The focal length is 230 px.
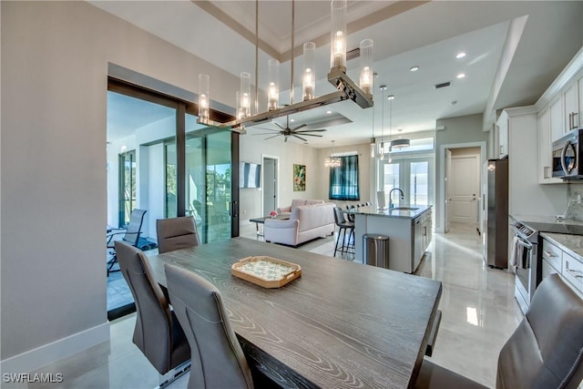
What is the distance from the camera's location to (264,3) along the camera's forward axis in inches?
86.8

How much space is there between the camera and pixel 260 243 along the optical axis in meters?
2.29

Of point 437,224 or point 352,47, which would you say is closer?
point 352,47

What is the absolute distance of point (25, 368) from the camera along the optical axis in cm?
166

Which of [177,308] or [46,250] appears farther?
[46,250]

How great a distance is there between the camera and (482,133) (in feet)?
18.9

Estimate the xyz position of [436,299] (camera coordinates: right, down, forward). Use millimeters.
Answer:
(749, 540, 1206)

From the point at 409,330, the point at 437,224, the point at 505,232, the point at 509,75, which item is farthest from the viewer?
the point at 437,224

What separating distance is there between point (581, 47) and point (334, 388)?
330 cm

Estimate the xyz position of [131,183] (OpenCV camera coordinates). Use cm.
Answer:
(-329, -22, 482)

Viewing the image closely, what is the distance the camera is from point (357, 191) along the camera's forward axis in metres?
9.14

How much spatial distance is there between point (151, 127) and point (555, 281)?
16.0 ft

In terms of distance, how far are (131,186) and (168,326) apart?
4480 millimetres

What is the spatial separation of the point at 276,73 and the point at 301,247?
3899mm

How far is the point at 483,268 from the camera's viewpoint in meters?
3.75

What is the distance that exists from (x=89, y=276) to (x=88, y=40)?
1952 millimetres

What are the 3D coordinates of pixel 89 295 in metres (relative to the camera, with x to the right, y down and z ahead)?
(-1.69, 0.85, 1.96)

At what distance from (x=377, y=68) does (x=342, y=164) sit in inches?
241

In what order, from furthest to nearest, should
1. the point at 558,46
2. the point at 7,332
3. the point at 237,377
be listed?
1. the point at 558,46
2. the point at 7,332
3. the point at 237,377

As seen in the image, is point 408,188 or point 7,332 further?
point 408,188

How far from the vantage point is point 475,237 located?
5953 mm

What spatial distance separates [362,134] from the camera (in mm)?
7695

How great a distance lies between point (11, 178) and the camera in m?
1.61
